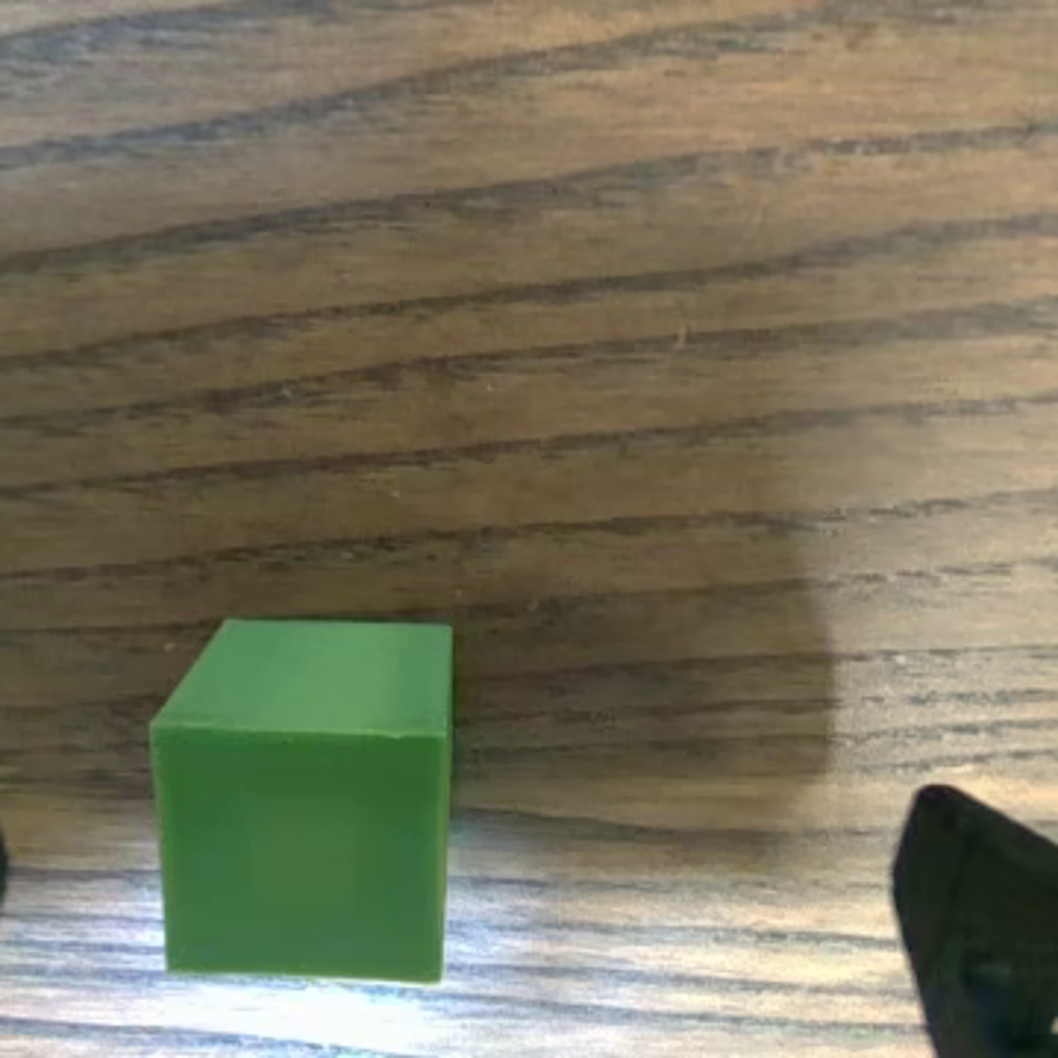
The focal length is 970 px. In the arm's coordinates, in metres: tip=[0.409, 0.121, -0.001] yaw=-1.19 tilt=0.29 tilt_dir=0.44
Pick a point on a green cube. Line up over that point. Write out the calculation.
Green cube: pixel (307, 718)
Where the gripper would land: (444, 834)
Offset right in the image ≈ -0.012 m
Offset up in the image ≈ 0.016 m
Image right, in the arm's axes = (cos(yaw), sin(yaw)) = (cos(-1.19), sin(-1.19)) = (0.372, -0.928)
Image up, in the arm's axes = (-sin(yaw), cos(yaw)) = (0.928, 0.372)
Move = offset right × image right + offset up × image up = -0.012 × (0.372, -0.928) + 0.016 × (0.928, 0.372) = (0.010, 0.017) m
New position = tip + move = (0.409, 0.121) + (0.010, 0.017) = (0.419, 0.138) m
Length of the move = √(0.010² + 0.017²) = 0.01972 m
Lined up to begin with (within 0.02 m)? 0.01972 < 0.02, so yes
